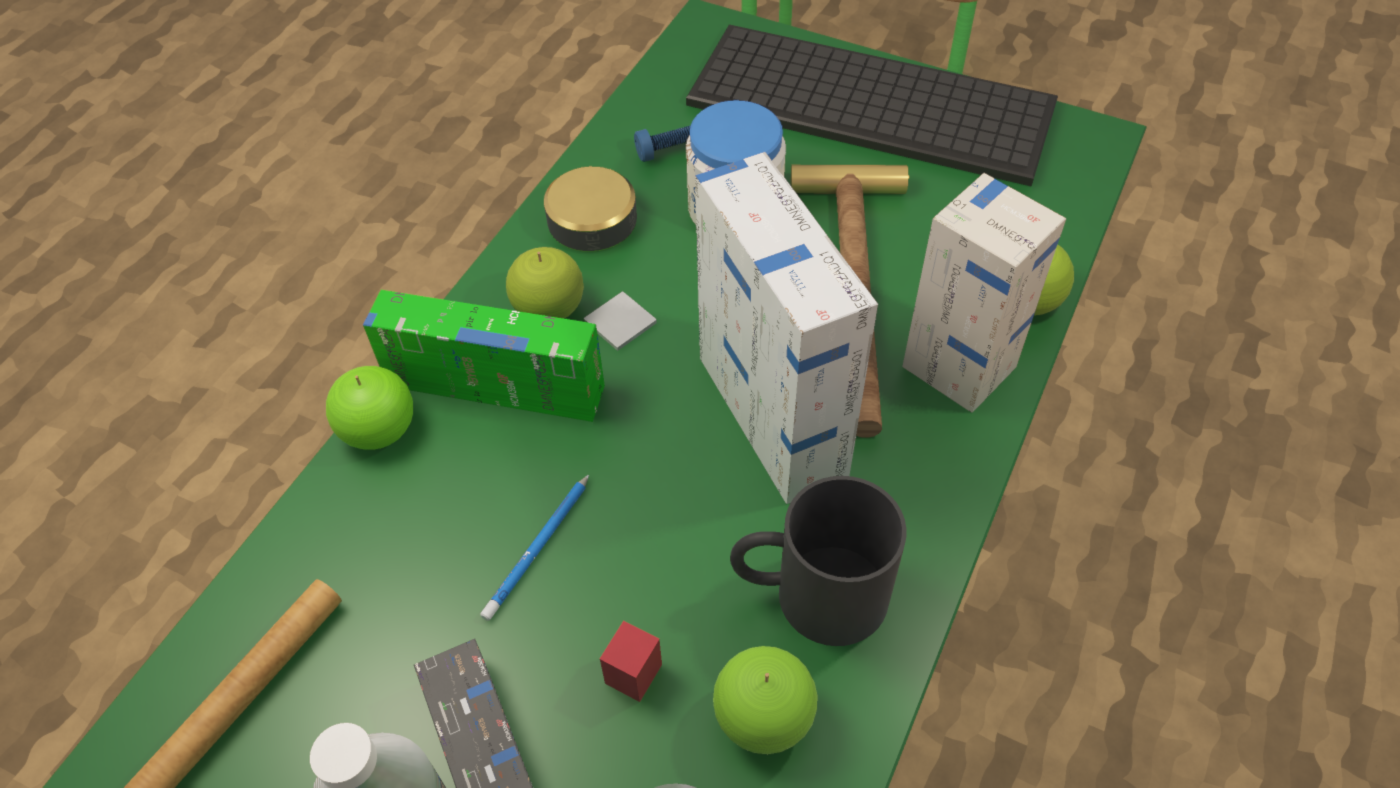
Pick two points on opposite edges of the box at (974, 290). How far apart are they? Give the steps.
True size ≈ 9.6 cm
Edge pixels: (922, 273), (1034, 311)
Size in the image = sqrt((1034 - 922)^2 + (311 - 273)^2) = 118 px
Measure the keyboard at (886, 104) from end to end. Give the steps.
True size ≈ 35.5 cm
Edge pixels: (707, 62), (1044, 141)
Size in the image = sqrt((1044 - 707)^2 + (141 - 62)^2) = 346 px
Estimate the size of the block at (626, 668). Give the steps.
True size ≈ 4.6 cm
Edge pixels: (615, 688), (647, 633)
Size in the image = sqrt((647 - 615)^2 + (688 - 633)^2) = 64 px
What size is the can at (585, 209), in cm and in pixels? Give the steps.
True size ≈ 8.3 cm
Edge pixels: (545, 209), (635, 209)
Size in the image = 635 - 545 = 90 px
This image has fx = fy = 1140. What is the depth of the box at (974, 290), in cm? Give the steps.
Distance from the camera = focal length * true size / size in the image = 1140 * 9.6 / 118 = 92.7 cm
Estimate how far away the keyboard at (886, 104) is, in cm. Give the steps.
Distance from the camera = focal length * true size / size in the image = 1140 * 35.5 / 346 = 117.0 cm
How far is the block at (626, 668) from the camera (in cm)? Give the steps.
Distance from the camera = focal length * true size / size in the image = 1140 * 4.6 / 64 = 81.9 cm
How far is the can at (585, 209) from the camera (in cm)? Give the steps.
Distance from the camera = focal length * true size / size in the image = 1140 * 8.3 / 90 = 105.1 cm
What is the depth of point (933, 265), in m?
0.87
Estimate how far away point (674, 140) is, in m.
1.13
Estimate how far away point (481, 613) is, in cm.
84.0
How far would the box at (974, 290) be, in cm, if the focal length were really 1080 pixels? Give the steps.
Distance from the camera = focal length * true size / size in the image = 1080 * 9.6 / 118 = 87.9 cm
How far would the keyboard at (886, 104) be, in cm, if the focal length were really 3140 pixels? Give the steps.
Distance from the camera = focal length * true size / size in the image = 3140 * 35.5 / 346 = 322.2 cm
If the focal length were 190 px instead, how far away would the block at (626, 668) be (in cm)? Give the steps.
Distance from the camera = focal length * true size / size in the image = 190 * 4.6 / 64 = 13.7 cm
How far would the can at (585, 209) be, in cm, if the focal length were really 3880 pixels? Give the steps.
Distance from the camera = focal length * true size / size in the image = 3880 * 8.3 / 90 = 357.8 cm
